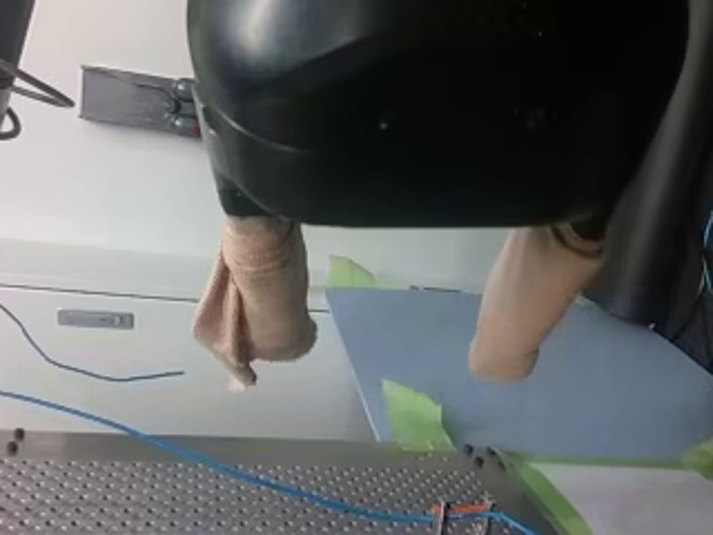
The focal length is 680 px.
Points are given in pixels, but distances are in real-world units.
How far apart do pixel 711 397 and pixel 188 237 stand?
3.285 feet

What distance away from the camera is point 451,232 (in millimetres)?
1481

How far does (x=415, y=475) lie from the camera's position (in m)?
0.73

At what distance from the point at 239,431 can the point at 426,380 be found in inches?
15.86

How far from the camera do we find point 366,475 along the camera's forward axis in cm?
71.3

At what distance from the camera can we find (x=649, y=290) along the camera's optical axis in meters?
1.28

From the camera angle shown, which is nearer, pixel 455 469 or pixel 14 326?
pixel 455 469

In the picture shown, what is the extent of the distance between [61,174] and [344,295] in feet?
1.94

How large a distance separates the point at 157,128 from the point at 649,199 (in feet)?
3.05

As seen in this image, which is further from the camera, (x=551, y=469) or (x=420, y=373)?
(x=420, y=373)

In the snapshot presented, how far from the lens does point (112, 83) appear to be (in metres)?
1.27

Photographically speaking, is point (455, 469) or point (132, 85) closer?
point (455, 469)

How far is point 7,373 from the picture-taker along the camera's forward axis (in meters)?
1.10

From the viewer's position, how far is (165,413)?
1.18m

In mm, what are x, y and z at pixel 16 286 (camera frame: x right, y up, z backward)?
(-544, -31, -1090)

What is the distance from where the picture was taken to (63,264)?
47.70 inches

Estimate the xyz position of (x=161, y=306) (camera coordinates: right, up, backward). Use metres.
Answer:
(-0.330, -0.066, -1.147)
